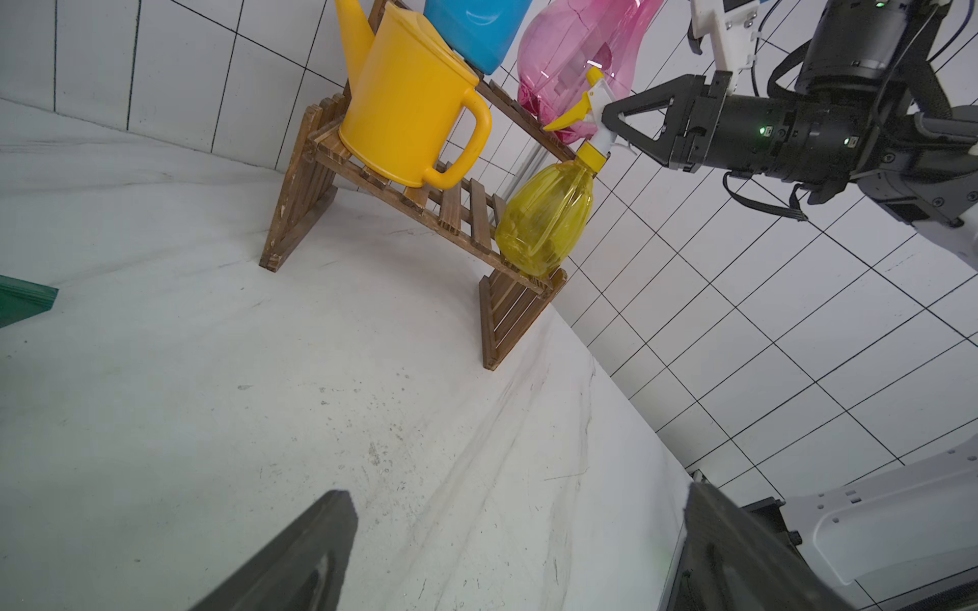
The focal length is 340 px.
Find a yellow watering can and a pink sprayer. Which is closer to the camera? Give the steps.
Yellow watering can: pixel (412, 83), depth ≈ 29.3 cm
Pink sprayer: pixel (582, 34), depth ≈ 35.3 cm
Depths: 29.3 < 35.3
Closer: yellow watering can
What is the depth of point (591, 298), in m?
0.777
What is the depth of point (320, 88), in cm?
47.8
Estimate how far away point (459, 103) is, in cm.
31.7
